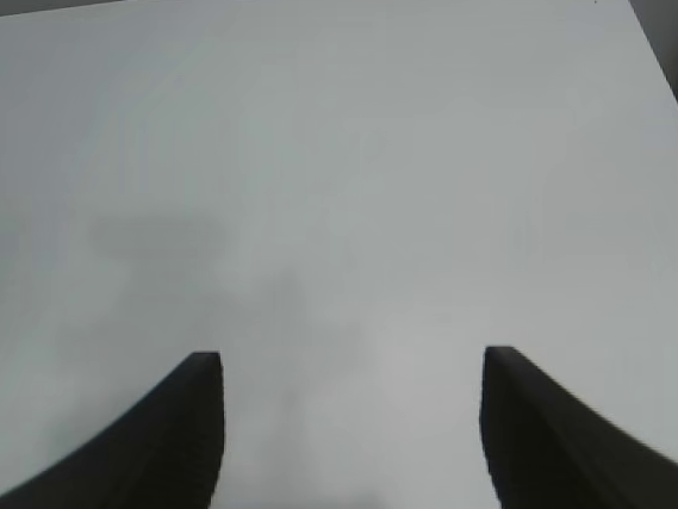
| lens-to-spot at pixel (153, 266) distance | 0.411 m |
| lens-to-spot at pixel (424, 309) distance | 0.377 m |
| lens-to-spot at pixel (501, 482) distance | 0.110 m |
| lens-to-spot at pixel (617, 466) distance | 0.076 m |
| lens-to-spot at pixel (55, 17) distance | 0.574 m |
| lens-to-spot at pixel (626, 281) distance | 0.374 m |
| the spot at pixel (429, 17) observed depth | 0.518 m |
